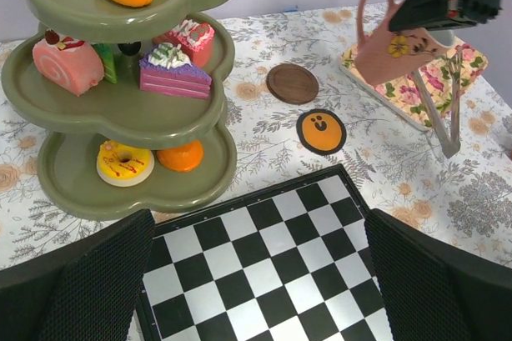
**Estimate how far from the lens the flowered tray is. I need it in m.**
0.648

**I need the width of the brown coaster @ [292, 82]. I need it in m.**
0.088

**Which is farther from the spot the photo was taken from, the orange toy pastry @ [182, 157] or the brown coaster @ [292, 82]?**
brown coaster

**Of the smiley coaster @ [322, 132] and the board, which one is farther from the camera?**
smiley coaster

